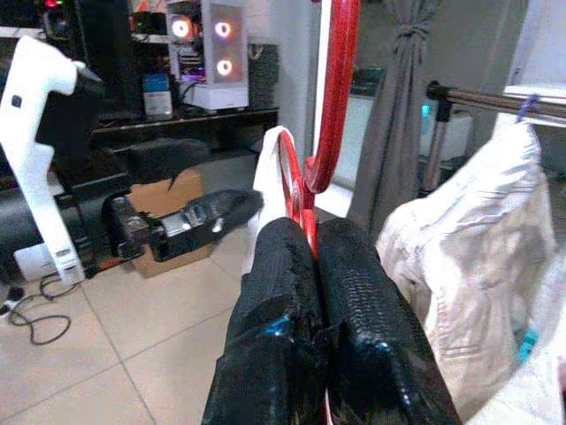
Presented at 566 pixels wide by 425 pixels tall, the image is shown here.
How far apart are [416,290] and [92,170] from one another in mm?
394

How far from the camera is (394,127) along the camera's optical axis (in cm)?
131.6

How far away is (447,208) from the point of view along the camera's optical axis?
449 millimetres

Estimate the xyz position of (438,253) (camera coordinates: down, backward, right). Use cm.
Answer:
(5.0, -38.9, 17.2)

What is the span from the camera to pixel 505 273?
0.51m

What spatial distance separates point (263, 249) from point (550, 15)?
4.504 ft

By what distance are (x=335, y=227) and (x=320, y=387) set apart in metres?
0.04

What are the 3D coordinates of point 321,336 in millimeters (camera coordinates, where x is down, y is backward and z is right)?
(22, -60, 7)

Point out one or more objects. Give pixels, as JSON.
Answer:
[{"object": "red hook", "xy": [336, 88]}]

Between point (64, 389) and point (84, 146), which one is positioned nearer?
point (84, 146)

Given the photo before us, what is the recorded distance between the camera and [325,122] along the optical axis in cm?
6.9

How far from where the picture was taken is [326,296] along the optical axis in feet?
0.23

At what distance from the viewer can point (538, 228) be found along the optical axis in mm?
556

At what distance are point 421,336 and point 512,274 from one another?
1.875 feet

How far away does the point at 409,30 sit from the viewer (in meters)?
1.21

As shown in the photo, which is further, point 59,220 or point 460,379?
point 460,379

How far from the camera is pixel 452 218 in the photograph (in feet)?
1.33
